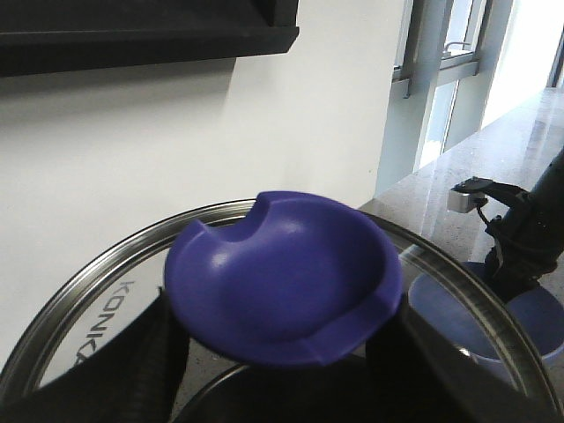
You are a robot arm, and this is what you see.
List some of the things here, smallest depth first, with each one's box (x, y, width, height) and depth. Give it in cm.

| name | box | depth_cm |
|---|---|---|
| blue bowl | [165, 191, 237, 176] | 11.1 |
| round induction cooker | [0, 199, 560, 223] | 16.2 |
| black range hood | [0, 0, 299, 77] | 22.7 |
| blue bowl | [408, 262, 156, 120] | 47.2 |

